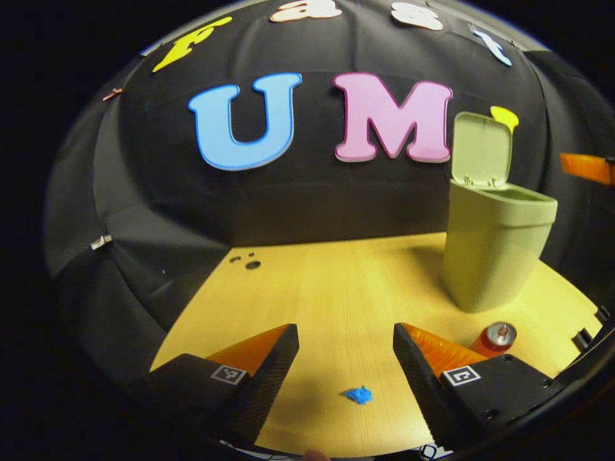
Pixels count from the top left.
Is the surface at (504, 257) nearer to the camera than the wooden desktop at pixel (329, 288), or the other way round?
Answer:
The surface at (504, 257)
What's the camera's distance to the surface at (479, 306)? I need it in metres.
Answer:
0.290 m
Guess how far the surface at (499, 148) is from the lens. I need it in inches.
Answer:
11.3 in
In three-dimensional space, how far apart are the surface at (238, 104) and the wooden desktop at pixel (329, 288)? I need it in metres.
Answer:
0.603 m
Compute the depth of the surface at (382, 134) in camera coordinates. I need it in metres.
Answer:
0.465 m
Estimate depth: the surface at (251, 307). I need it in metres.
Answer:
0.464 m
